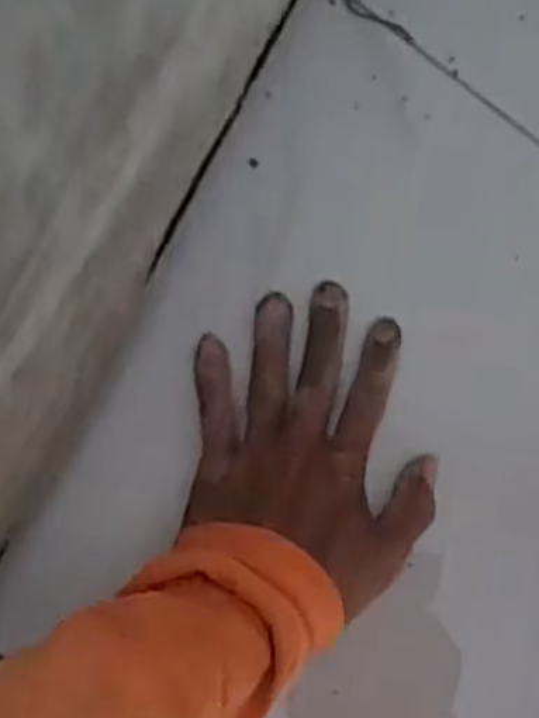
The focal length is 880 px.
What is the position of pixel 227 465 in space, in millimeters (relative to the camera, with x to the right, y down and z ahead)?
(-19, 51, 418)

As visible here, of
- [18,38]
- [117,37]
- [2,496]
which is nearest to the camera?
[18,38]

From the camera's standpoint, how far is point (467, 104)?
1.551ft

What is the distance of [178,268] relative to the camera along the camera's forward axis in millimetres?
465

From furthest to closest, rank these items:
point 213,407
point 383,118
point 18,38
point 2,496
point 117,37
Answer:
point 383,118 → point 213,407 → point 2,496 → point 117,37 → point 18,38

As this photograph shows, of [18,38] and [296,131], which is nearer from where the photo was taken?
[18,38]

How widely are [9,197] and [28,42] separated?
44 millimetres

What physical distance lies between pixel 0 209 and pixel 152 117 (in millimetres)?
85

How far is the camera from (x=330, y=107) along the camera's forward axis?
1.555 feet

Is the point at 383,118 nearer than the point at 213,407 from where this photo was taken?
No

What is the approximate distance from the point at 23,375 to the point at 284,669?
0.150 meters

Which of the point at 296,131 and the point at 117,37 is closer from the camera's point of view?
the point at 117,37

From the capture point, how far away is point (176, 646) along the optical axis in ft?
1.022

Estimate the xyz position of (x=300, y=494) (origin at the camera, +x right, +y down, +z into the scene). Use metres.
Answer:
(0.014, 0.062, 0.402)

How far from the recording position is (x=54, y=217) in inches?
12.64

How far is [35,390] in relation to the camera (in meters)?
0.359

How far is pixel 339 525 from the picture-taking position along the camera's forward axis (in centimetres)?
39.4

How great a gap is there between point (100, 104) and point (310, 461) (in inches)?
6.69

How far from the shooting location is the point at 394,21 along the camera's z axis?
0.487 meters

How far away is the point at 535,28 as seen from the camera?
1.568 ft

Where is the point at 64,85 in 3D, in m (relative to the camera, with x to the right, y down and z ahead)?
(-0.057, -0.075, 0.294)

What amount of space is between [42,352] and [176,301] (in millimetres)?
113

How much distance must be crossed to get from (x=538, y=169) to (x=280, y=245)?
13.9 centimetres
